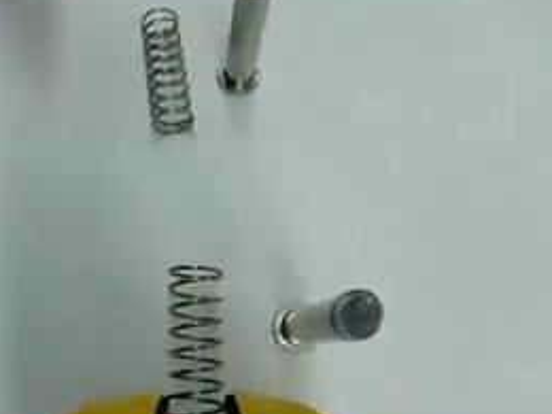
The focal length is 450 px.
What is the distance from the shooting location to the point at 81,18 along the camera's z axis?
17.4 centimetres

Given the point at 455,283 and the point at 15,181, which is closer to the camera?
the point at 15,181

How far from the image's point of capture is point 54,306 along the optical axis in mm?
134

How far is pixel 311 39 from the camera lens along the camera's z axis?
0.629 feet

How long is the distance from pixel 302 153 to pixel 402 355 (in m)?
0.084

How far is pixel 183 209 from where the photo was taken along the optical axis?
15.5 centimetres

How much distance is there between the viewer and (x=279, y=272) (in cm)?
15.4

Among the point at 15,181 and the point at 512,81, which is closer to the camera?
the point at 15,181

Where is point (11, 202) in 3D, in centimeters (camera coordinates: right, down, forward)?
(-9.5, -0.1, 14.2)

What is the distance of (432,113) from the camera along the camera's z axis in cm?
19.1

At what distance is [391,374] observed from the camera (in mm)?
150

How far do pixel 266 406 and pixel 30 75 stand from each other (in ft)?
0.507

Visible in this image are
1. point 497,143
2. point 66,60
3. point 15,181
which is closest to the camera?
point 15,181

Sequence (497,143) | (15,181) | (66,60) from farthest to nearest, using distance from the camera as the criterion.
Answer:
(497,143) > (66,60) > (15,181)

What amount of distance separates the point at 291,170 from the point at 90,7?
11.7cm

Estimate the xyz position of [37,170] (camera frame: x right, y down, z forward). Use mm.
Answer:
(-87, -13, 148)

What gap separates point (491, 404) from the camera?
15.4 centimetres

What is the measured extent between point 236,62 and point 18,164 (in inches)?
3.59

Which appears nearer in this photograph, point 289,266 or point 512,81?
point 289,266

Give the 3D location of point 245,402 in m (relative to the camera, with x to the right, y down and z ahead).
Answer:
(-0.006, 0.049, 0.105)

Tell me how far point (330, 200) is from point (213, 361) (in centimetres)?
7.1

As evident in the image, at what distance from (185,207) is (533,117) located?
0.185 meters

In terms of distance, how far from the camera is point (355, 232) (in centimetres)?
16.5
